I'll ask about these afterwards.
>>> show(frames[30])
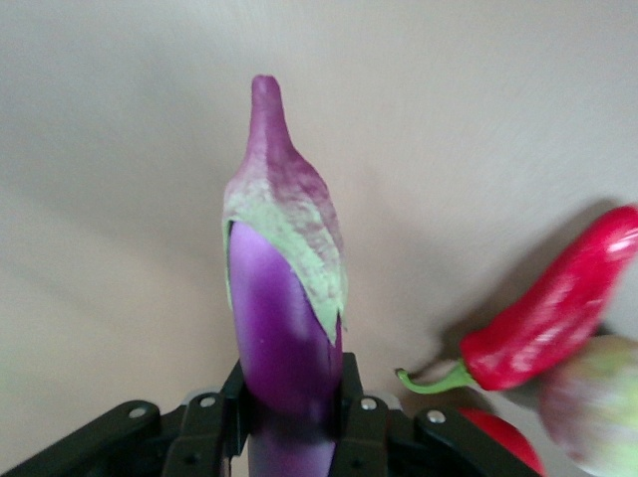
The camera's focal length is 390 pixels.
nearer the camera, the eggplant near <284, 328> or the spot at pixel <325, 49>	eggplant near <284, 328>
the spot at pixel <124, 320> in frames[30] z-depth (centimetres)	29.1
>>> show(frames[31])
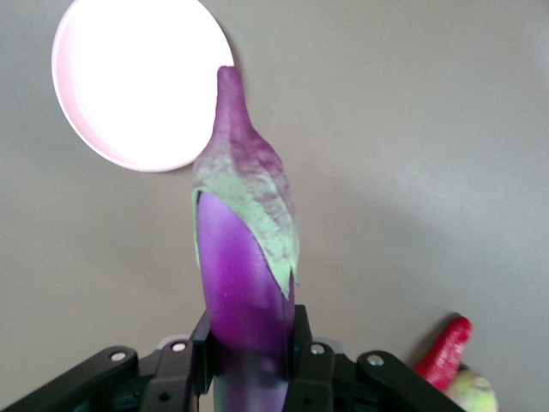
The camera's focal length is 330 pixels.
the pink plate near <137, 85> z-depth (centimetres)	37.8
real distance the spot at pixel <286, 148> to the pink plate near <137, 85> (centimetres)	18.5
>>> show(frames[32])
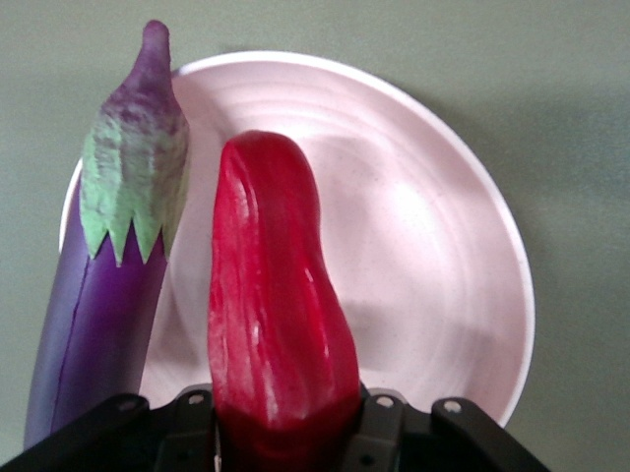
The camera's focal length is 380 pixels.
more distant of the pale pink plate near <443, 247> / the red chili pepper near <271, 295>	pale pink plate
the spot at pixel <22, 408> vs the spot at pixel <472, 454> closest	spot at pixel <472, 454>
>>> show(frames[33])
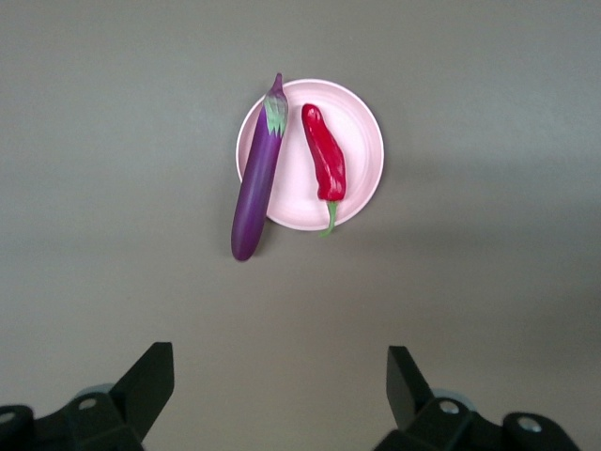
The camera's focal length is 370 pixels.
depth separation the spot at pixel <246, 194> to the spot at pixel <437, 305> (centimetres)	8.9
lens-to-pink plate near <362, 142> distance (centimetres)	50.1
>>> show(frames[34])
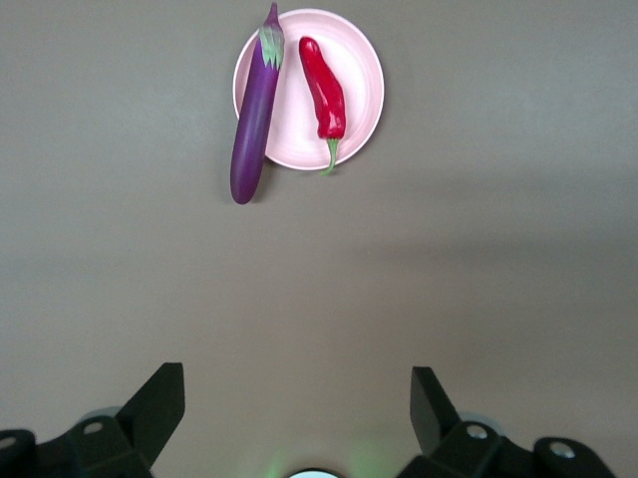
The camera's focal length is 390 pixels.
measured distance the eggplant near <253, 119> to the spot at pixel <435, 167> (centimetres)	25.9
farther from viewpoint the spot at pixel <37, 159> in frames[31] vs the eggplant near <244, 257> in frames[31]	spot at pixel <37, 159> in frames[31]
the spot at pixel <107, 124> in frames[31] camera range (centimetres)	38.6
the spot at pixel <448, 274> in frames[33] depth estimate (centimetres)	54.3
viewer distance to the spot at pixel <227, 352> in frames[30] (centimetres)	28.7
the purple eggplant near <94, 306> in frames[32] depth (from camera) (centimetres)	13.0
